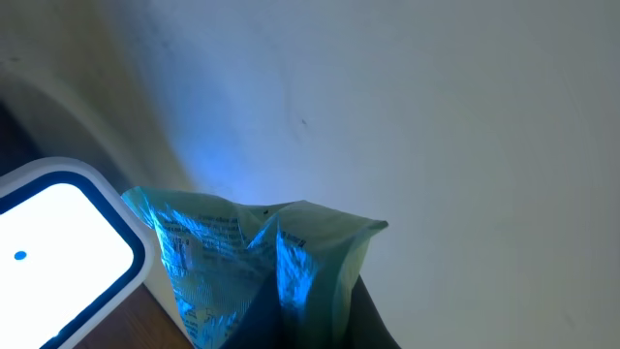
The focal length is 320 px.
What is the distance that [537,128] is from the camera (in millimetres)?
139

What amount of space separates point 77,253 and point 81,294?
0.85 inches

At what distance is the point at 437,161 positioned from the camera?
0.158 meters

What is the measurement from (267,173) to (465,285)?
0.452 feet

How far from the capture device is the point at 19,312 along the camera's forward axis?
144 millimetres

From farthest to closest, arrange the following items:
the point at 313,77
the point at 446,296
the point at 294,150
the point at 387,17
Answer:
the point at 446,296, the point at 294,150, the point at 313,77, the point at 387,17

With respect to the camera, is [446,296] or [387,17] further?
[446,296]

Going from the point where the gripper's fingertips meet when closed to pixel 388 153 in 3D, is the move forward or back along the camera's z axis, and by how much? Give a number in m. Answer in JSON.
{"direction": "forward", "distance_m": 0.068}

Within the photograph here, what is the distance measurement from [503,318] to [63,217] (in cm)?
25.9

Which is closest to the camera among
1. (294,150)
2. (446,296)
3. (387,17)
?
(387,17)

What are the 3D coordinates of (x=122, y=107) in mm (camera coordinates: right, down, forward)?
(-115, -41, 194)

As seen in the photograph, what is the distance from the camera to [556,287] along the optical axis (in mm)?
174

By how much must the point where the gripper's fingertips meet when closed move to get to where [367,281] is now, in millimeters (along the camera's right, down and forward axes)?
(40, 37, 114)

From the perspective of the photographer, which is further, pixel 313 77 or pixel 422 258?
pixel 422 258

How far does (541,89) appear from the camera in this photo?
131 mm

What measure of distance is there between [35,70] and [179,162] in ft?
0.354

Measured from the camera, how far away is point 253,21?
149 mm

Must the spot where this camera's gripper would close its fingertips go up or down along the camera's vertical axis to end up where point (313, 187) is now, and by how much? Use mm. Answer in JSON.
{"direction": "up", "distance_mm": 27}

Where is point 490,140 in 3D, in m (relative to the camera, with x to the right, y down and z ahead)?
(0.086, -0.016, 0.146)

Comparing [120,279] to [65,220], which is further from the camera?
[120,279]

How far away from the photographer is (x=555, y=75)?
128mm

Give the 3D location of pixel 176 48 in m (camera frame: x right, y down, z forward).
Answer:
(-0.069, -0.066, 0.166)

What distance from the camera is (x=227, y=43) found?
0.517 ft

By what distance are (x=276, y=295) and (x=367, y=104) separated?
0.356ft

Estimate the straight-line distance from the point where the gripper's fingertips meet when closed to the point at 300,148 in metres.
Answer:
0.094

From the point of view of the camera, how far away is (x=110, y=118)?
0.200 m

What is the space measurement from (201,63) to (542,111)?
164mm
